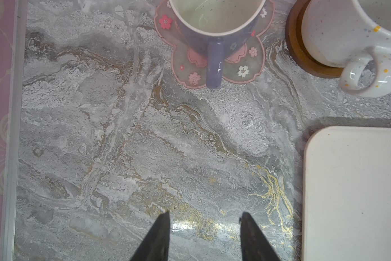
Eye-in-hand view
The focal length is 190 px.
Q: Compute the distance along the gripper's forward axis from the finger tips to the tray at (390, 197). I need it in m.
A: ~0.097 meters
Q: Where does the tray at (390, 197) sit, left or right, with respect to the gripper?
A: right
